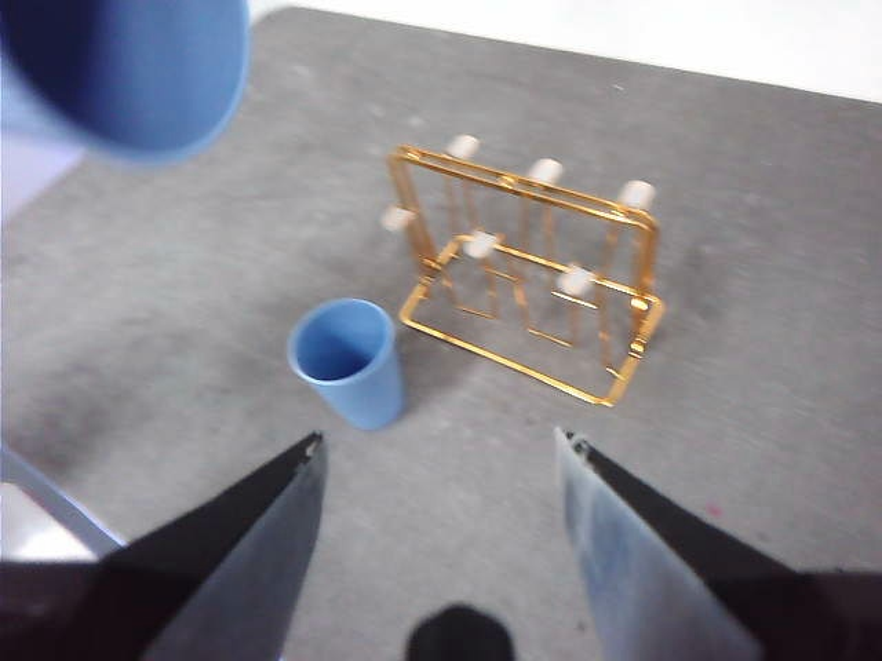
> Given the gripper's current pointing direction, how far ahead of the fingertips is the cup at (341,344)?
40.0 cm
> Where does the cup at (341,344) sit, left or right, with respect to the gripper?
left
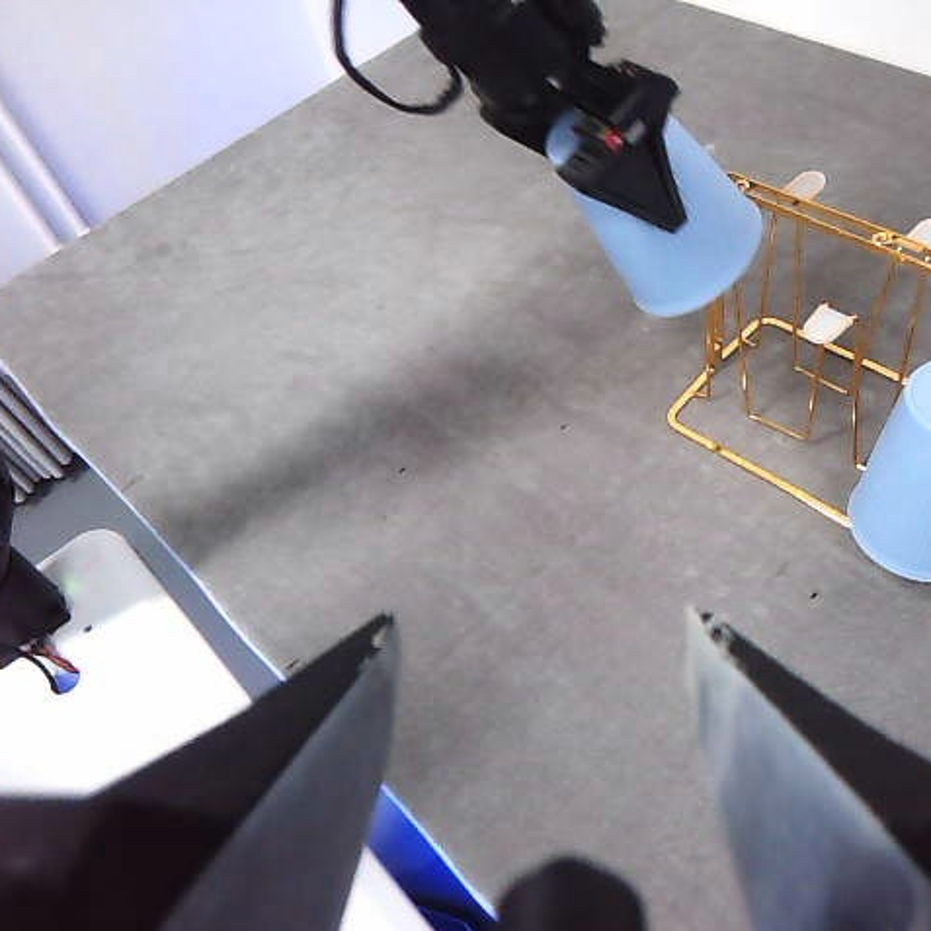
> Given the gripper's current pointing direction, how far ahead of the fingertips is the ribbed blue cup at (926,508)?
30.9 cm
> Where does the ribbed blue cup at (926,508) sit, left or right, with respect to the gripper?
right
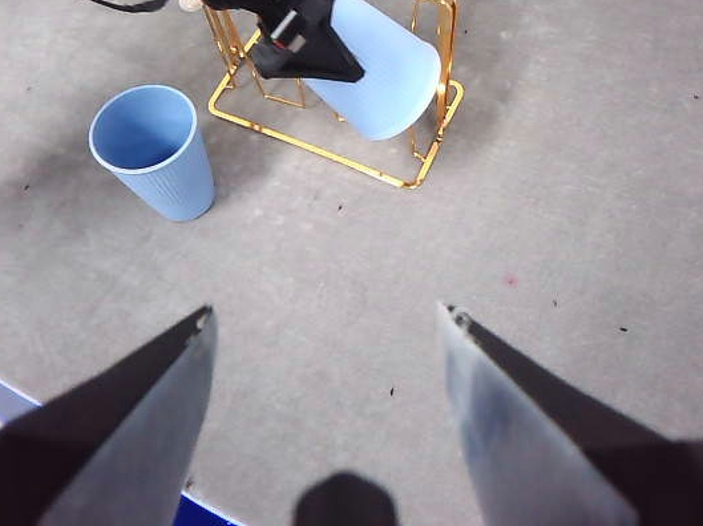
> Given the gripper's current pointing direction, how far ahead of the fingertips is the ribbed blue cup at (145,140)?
40.0 cm
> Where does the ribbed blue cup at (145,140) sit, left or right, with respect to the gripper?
left
